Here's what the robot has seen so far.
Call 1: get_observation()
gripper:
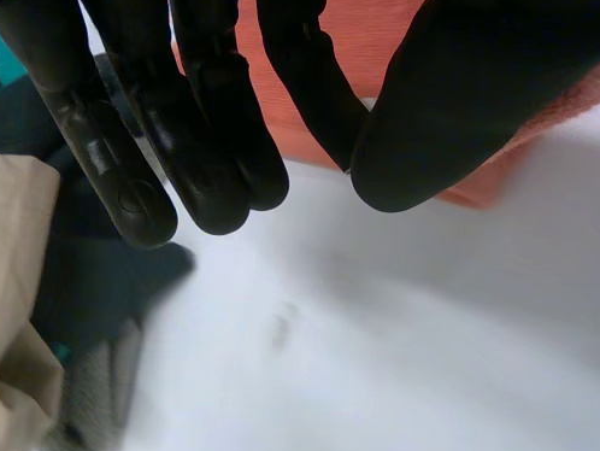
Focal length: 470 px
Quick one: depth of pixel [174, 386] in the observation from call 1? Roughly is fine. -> 31 cm
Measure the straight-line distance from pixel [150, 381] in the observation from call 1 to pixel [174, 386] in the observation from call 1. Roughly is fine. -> 2 cm
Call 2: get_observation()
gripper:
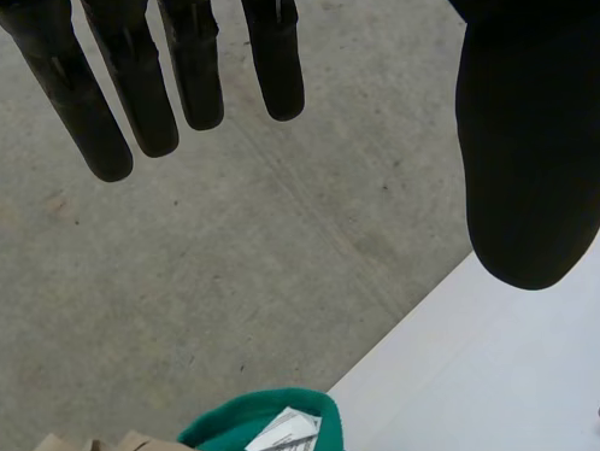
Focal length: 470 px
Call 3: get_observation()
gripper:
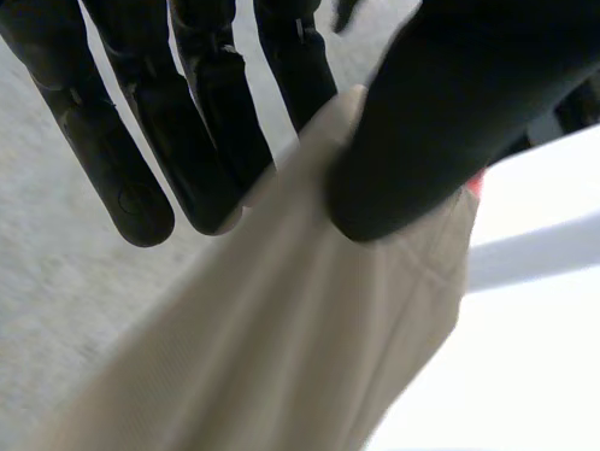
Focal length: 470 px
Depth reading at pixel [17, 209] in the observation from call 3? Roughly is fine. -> 58 cm
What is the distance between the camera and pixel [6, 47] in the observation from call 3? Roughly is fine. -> 63 cm
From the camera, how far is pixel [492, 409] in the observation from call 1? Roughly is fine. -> 22 cm
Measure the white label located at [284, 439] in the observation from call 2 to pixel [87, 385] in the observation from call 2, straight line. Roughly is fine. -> 37 cm
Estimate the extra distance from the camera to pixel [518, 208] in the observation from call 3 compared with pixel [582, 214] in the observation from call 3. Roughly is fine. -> 8 cm
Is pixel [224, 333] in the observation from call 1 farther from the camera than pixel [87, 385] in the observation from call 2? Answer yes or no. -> no
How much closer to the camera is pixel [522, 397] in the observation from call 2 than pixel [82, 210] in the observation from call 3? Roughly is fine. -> 29 cm
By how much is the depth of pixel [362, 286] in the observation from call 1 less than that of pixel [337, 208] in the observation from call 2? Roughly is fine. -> 39 cm
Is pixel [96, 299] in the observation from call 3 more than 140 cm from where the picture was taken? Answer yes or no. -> no
